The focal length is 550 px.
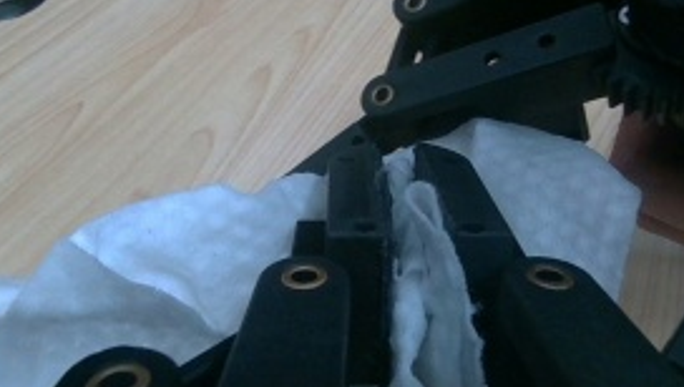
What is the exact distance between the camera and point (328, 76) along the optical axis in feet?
0.903

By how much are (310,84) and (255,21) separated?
59mm

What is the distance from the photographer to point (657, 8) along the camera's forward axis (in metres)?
0.100

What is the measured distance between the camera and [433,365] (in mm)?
80

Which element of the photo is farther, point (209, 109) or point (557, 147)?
point (209, 109)

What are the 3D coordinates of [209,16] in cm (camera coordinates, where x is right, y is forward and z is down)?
(-7.4, 30.2, -9.9)

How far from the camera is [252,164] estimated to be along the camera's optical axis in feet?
0.796

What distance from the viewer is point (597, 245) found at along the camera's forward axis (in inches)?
3.76

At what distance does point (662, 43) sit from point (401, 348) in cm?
7.7

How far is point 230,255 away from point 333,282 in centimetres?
4.7

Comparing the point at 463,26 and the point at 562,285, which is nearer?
the point at 562,285

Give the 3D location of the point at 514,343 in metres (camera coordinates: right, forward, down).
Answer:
(0.021, 0.068, 0.019)

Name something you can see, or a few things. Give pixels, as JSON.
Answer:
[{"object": "white wipe", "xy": [189, 250]}]

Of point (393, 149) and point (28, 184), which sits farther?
point (28, 184)

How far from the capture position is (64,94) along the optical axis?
0.873 feet

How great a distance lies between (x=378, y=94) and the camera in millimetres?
136

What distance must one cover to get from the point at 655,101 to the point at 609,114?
0.170 metres

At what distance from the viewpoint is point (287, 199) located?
12.1 centimetres
